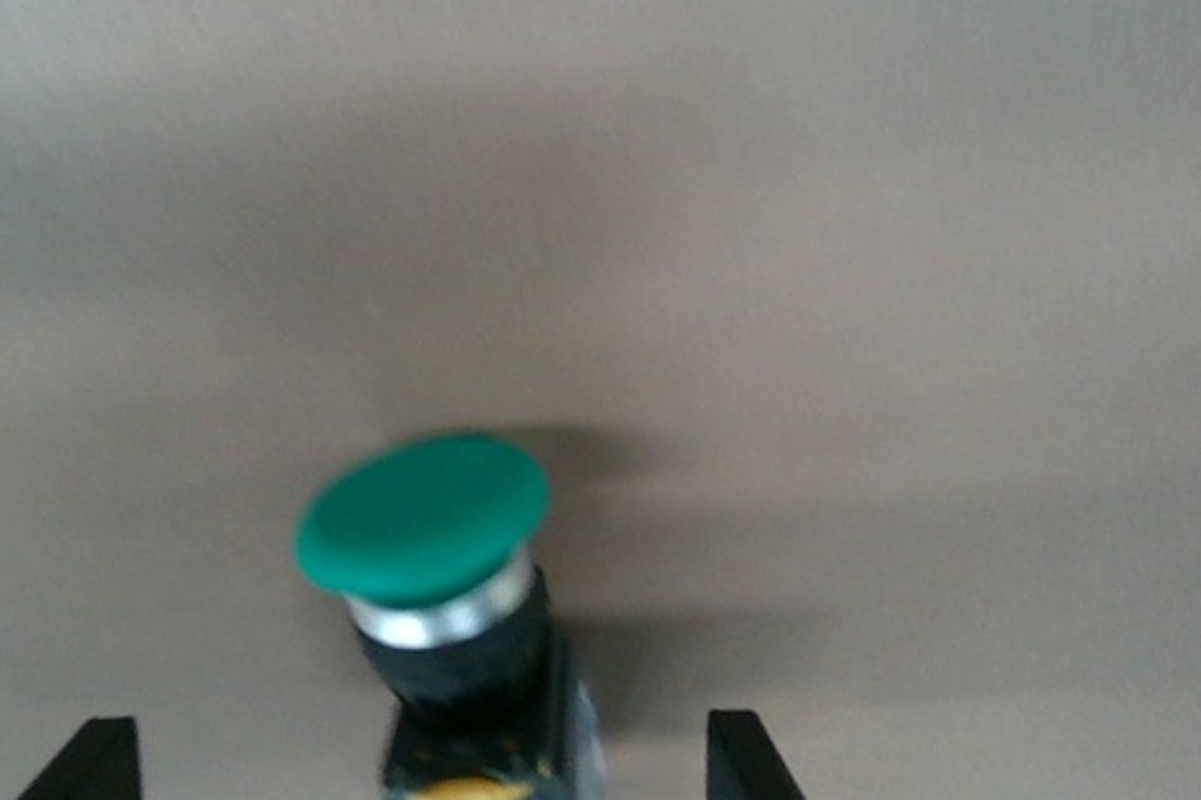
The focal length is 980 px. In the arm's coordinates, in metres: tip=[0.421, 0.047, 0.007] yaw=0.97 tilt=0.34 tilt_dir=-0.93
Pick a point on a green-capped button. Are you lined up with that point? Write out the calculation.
Green-capped button: pixel (445, 700)
Spot straight below the gripper: (428, 736)
Gap right in the picture ≈ 0.006 m
Gap up in the picture ≈ 0.018 m
Picture right, in the arm's axes = (cos(yaw), sin(yaw)) = (cos(0.97), sin(0.97)) = (0.565, 0.825)
Picture up, in the arm's axes = (-sin(yaw), cos(yaw)) = (-0.825, 0.565)
Move = gap right * picture right + gap up * picture up = 0.006 * (0.565, 0.825) + 0.018 * (-0.825, 0.565) = (-0.011, 0.015) m
New position = tip + move = (0.421, 0.047) + (-0.011, 0.015) = (0.410, 0.062) m
Length of the move = sqrt((-0.011)^2 + 0.015^2) = 0.019 m
Lined up (within 0.02 m)? 0.019 < 0.02, so yes
